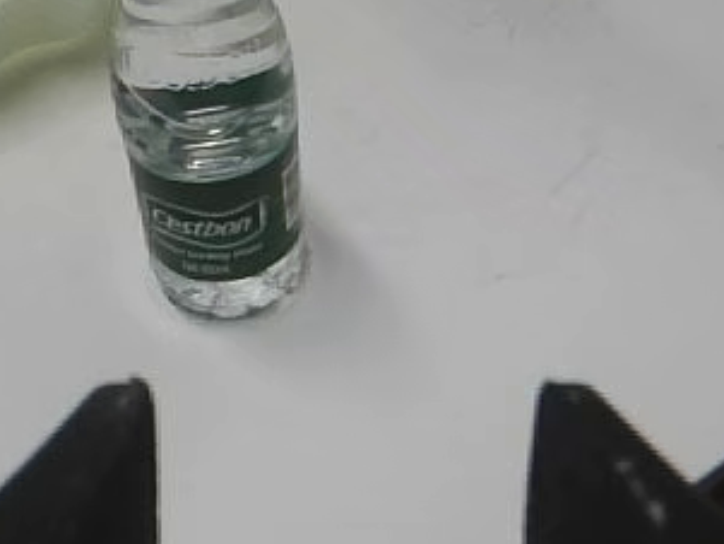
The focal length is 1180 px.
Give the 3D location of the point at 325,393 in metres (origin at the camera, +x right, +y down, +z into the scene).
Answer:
(-0.013, 0.042, 0.417)

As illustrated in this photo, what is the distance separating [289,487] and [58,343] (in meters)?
0.103

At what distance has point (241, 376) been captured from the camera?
16.57 inches

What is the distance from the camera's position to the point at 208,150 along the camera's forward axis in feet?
1.193

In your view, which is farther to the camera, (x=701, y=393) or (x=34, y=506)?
(x=701, y=393)

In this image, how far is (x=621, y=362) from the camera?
1.390 feet

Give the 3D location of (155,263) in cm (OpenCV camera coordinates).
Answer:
(-7.5, -0.3, 42.6)

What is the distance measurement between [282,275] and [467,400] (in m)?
0.079

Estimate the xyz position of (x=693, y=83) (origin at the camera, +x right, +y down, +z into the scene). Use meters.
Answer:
(0.141, -0.081, 0.506)

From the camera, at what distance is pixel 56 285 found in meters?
0.446

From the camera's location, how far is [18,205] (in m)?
0.470

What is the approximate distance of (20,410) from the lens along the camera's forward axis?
0.413m

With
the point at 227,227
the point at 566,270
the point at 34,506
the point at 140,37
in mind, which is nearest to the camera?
the point at 34,506

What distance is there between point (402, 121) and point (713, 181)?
12.6 cm

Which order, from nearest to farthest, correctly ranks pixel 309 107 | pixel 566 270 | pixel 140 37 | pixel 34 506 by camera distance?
pixel 34 506
pixel 140 37
pixel 566 270
pixel 309 107

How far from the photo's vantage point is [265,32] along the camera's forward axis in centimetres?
35.2

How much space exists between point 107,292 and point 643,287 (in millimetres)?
199

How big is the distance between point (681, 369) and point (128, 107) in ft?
0.688

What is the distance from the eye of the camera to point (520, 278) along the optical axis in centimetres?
44.6

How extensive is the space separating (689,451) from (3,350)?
0.240 m

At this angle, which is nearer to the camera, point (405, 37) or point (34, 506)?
point (34, 506)

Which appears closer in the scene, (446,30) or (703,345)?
(703,345)

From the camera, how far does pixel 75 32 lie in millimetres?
507
